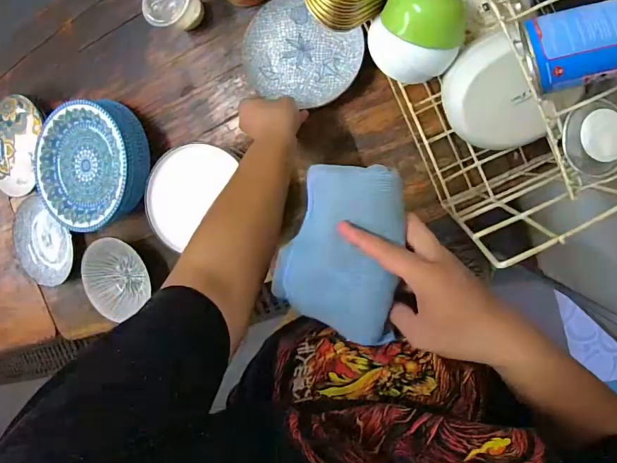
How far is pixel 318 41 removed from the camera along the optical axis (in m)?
0.665

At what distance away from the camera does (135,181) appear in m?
0.718

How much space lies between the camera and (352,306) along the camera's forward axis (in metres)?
0.380

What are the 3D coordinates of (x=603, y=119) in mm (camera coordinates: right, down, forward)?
(245, -84, 293)

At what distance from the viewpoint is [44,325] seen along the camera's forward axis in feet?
2.997

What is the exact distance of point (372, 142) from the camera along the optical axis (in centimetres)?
69.6

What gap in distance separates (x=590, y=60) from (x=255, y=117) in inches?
16.51

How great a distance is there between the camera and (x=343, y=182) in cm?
37.2

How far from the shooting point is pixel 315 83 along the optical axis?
678 mm

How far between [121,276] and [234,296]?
52.0 centimetres

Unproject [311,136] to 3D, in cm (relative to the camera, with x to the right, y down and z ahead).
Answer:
(0.5, -15.9, 72.2)

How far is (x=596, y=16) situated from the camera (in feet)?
0.833

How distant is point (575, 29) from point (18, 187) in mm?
1029

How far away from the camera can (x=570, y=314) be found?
141.7cm

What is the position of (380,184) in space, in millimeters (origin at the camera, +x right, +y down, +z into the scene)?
(59, -38, 353)
